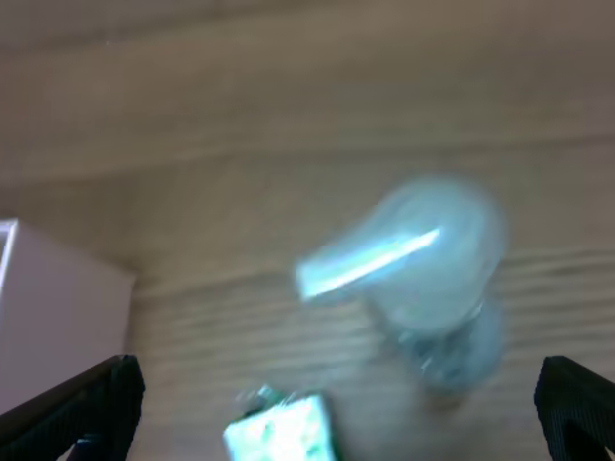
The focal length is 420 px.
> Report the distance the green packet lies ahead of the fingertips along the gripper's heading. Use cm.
8.4 cm
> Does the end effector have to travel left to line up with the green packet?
Yes
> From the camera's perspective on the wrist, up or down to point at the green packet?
Down
